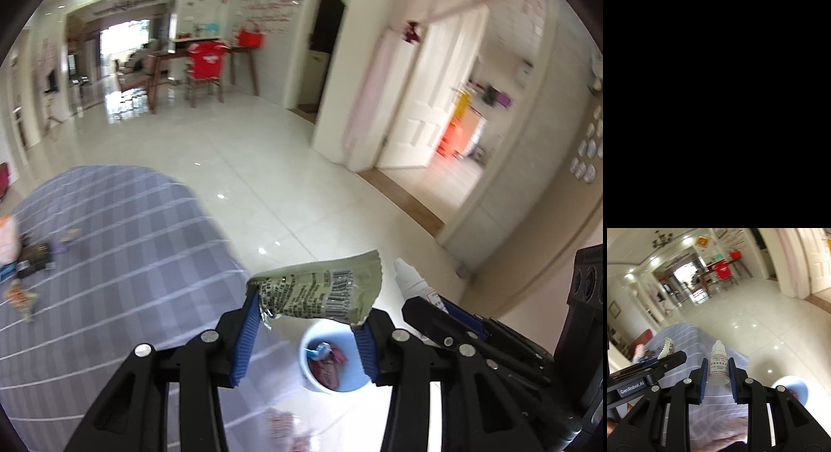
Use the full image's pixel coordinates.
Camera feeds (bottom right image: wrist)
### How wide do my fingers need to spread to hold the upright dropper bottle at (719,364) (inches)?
The upright dropper bottle at (719,364) is approximately 0.9 in in width.

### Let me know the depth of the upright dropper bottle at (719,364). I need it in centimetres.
The range from the camera to the upright dropper bottle at (719,364) is 11.6 cm.

